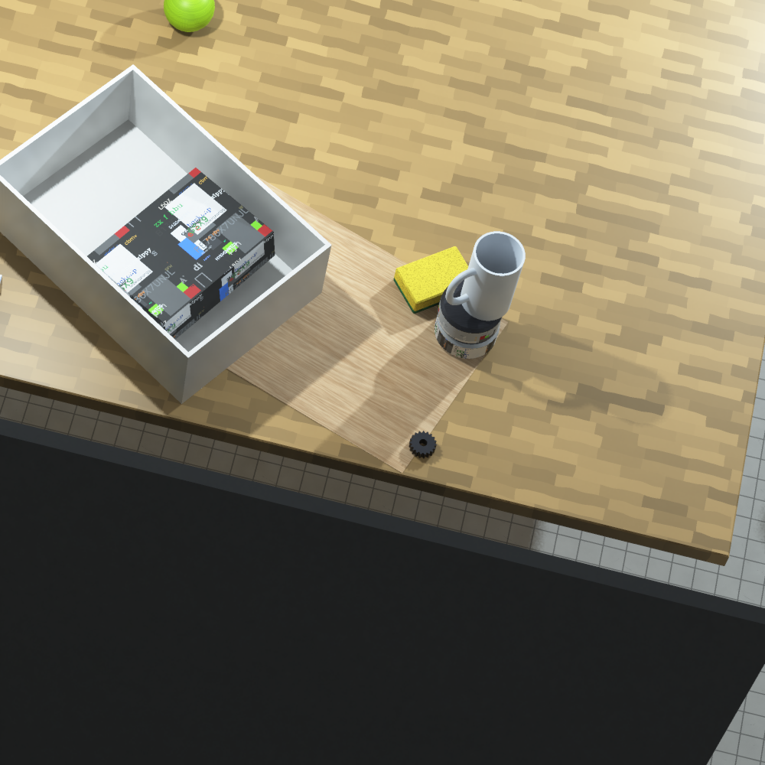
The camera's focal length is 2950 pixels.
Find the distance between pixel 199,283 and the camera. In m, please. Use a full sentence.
Pixel 199,283 lies at roughly 3.8 metres from the camera.

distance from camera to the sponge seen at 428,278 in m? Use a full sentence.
Measured from the camera, the sponge seen at 428,278 is 4.0 metres away.

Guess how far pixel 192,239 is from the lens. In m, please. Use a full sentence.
The camera is separated from pixel 192,239 by 3.9 metres.

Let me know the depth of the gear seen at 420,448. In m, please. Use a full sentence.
From the viewpoint of this photo, the gear seen at 420,448 is 3.9 metres away.

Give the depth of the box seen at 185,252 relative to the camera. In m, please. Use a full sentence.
In camera coordinates, the box seen at 185,252 has a depth of 3.9 metres.

